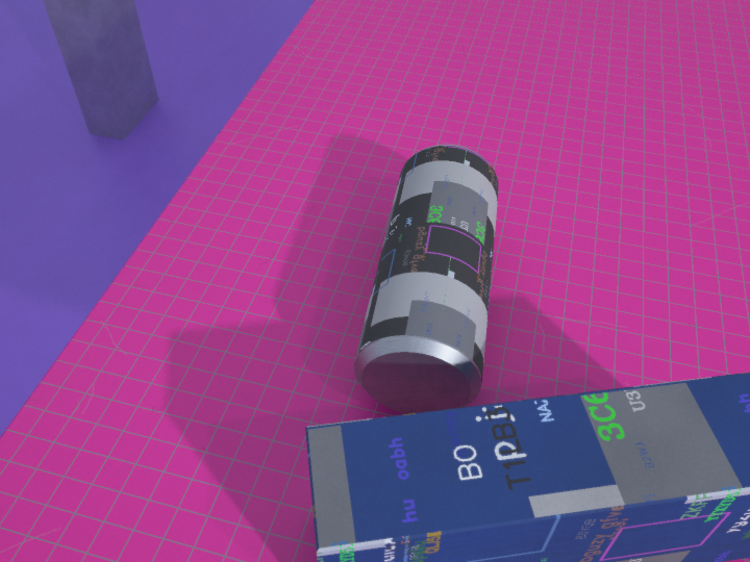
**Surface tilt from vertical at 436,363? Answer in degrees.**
1

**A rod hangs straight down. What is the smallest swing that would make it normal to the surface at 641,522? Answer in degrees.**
90

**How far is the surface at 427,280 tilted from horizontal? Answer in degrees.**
2

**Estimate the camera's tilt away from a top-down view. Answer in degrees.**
43

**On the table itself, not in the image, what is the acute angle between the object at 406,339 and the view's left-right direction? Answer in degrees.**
80

